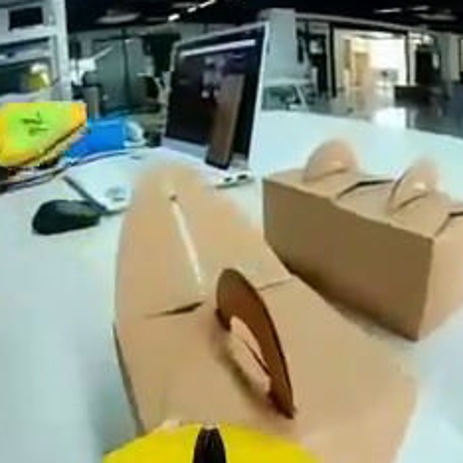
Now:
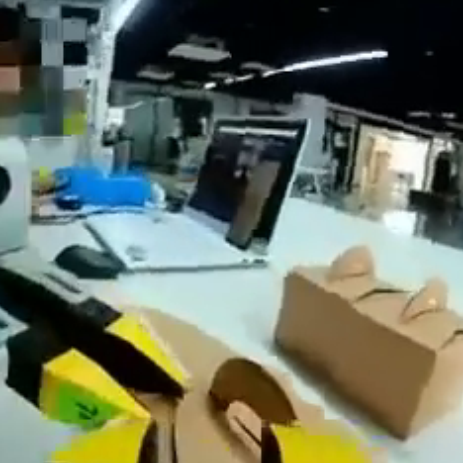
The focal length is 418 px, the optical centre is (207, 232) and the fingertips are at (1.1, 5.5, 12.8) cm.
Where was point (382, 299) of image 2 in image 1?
[367, 192]
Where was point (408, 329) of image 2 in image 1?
[398, 219]
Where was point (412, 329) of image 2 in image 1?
[402, 218]
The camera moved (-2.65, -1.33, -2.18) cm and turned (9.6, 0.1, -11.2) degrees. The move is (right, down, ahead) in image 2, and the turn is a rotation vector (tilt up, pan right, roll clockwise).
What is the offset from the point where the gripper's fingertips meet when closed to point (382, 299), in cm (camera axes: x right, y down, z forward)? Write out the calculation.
Same point in image 1: (367, 192)
Lens distortion: too large to triangulate
Depth ~ 34.7 cm
Right of the camera ~ 15.6 cm
Down from the camera ~ 6.0 cm
From the fingertips = (right, down, depth) - fingertips = (15.6, 6.0, 34.7) - (1.1, 5.5, 12.8) = (14.5, 0.5, 21.9) cm
Between the fingers? no
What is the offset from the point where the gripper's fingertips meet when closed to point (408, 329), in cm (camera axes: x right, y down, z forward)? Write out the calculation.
Same point in image 1: (398, 219)
Lens distortion: too large to triangulate
Depth ~ 29.0 cm
Right of the camera ~ 15.5 cm
Down from the camera ~ 7.5 cm
From the fingertips = (right, down, depth) - fingertips = (15.5, 7.5, 29.0) - (1.1, 5.5, 12.8) = (14.4, 2.0, 16.2) cm
Between the fingers? no
